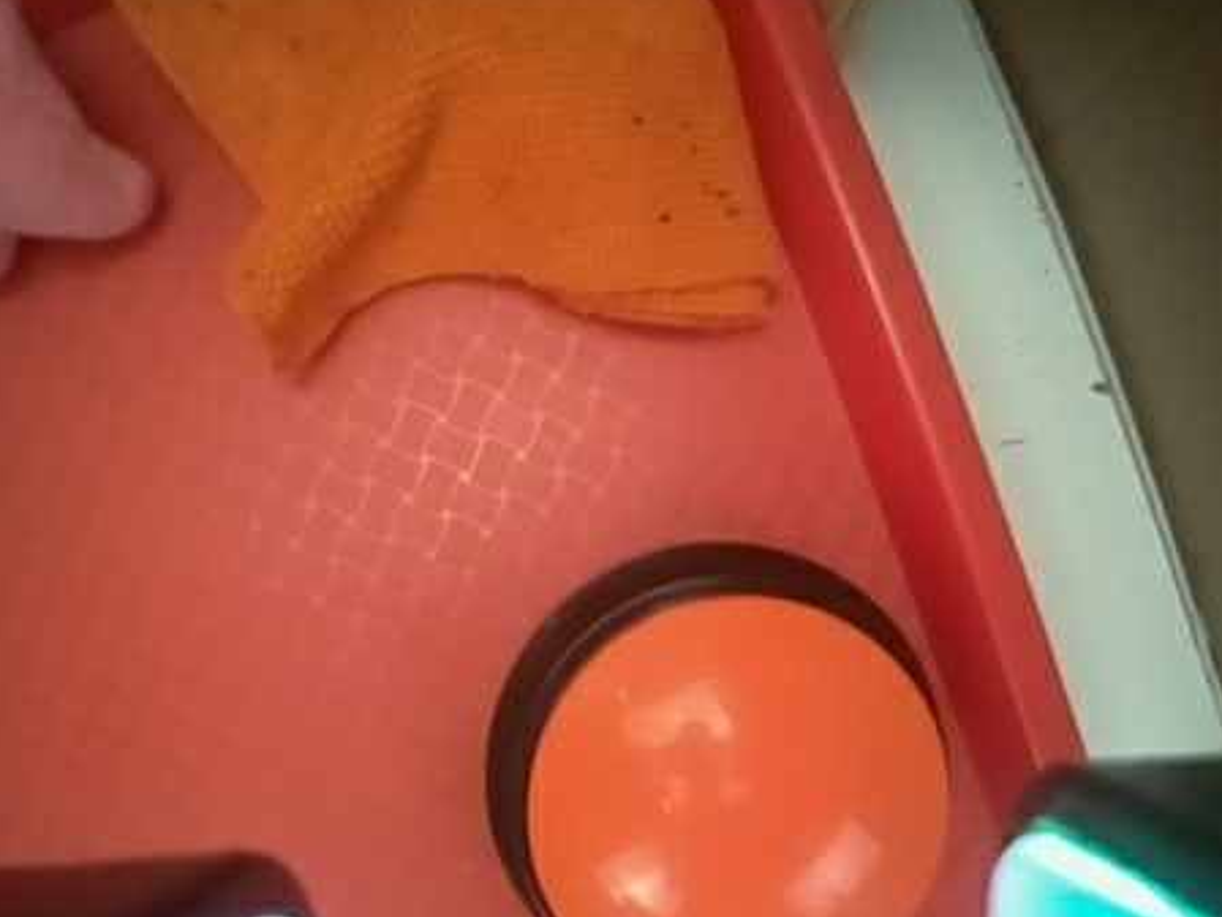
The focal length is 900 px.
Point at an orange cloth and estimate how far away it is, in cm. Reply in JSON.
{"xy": [436, 96], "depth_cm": 13.7}
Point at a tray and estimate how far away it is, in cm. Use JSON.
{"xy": [183, 599], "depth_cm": 16.6}
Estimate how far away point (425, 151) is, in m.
0.14
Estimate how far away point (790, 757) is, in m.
0.14
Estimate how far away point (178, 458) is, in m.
0.17
